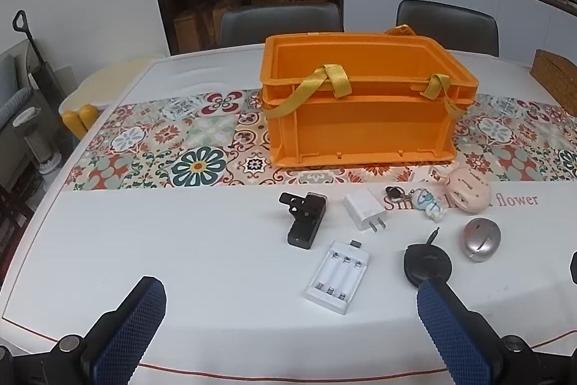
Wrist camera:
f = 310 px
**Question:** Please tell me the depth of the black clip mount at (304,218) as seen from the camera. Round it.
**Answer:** roughly 14 inches

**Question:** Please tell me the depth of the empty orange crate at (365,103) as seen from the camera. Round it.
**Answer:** roughly 15 inches

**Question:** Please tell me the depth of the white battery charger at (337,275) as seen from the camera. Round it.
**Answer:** roughly 13 inches

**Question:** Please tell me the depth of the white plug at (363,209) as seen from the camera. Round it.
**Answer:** roughly 14 inches

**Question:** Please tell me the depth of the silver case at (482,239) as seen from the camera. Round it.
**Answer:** roughly 12 inches

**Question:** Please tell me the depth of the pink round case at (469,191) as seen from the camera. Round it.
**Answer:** roughly 14 inches

